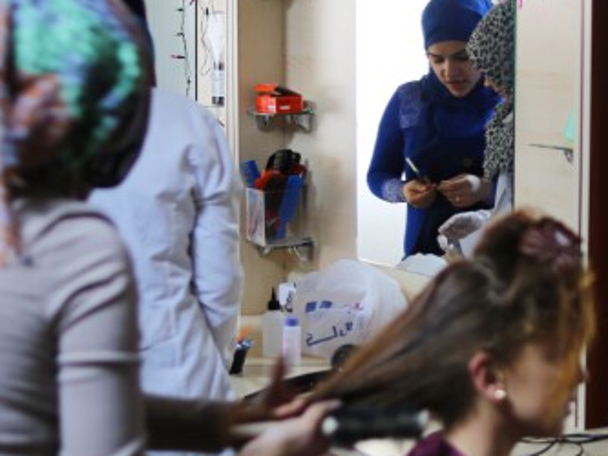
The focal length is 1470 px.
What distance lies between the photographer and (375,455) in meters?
2.69

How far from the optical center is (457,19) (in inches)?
126

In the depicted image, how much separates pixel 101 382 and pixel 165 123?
1.41 metres

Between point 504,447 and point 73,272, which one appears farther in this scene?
point 504,447

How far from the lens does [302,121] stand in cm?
387

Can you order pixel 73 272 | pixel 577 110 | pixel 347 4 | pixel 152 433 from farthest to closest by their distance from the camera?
pixel 347 4 → pixel 577 110 → pixel 152 433 → pixel 73 272

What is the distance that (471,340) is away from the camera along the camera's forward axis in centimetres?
170

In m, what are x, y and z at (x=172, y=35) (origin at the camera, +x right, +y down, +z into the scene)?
(-0.38, -0.55, 4.27)

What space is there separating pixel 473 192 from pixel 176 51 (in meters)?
1.35

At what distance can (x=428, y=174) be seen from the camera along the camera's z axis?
3397 mm

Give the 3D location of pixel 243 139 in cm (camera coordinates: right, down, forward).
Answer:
(-16, -23, 387)

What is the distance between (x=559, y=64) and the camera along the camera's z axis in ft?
9.28

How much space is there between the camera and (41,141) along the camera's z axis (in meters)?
1.38

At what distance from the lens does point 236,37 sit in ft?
12.5

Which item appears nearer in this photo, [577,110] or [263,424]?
[263,424]

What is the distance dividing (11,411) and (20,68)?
1.03ft

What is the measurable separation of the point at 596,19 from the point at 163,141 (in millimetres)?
827

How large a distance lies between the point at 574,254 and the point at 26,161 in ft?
2.31

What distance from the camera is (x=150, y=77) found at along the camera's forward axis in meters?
1.49

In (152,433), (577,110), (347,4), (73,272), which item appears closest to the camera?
(73,272)

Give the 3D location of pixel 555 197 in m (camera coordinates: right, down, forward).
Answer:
(0.50, -0.06, 2.92)

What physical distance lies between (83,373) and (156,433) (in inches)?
11.1

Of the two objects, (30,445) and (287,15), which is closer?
(30,445)
